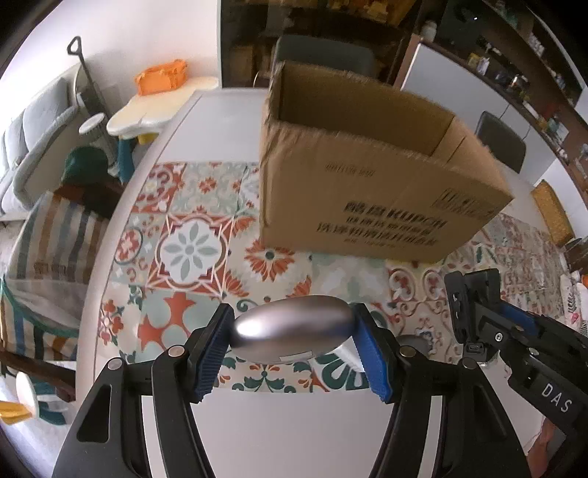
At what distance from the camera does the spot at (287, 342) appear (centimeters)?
about 9.4 centimeters
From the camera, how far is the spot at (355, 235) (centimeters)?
about 20.9 centimeters
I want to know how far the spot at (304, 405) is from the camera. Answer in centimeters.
about 17.7 centimeters
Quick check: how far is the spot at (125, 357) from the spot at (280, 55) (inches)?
about 34.7 inches
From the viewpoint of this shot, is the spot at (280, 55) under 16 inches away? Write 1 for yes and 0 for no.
0
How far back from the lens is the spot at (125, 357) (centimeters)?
about 17.0 centimeters
